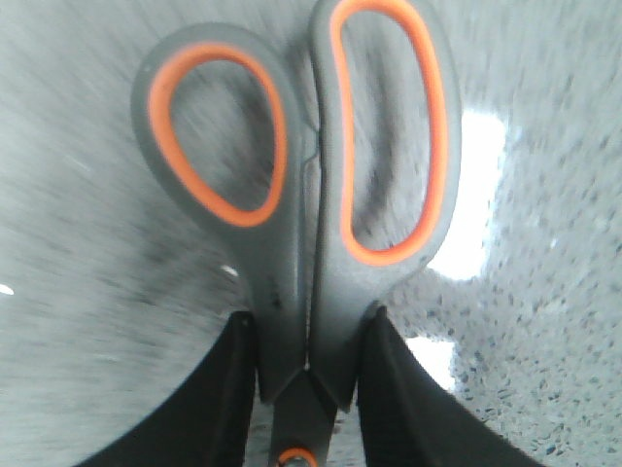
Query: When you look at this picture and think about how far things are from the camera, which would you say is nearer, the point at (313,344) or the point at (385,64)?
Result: the point at (313,344)
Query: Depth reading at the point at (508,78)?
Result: 158 millimetres
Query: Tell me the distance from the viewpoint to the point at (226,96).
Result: 164 millimetres
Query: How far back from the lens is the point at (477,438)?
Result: 69 millimetres
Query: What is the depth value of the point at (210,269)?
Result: 170 millimetres
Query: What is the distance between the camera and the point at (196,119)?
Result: 166 millimetres
